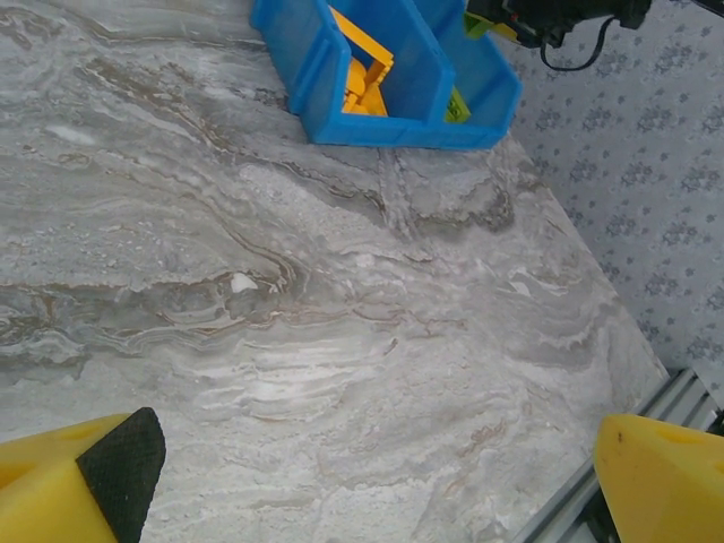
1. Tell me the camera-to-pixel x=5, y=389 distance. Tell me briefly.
I'd estimate 257 millimetres.
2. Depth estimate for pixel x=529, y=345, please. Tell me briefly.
It's 526 millimetres away.
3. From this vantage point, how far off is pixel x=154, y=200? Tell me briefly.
Maybe 364 millimetres.
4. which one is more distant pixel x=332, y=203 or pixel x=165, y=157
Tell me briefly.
Pixel x=332, y=203 is further away.
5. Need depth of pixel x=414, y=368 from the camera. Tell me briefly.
Roughly 421 millimetres.
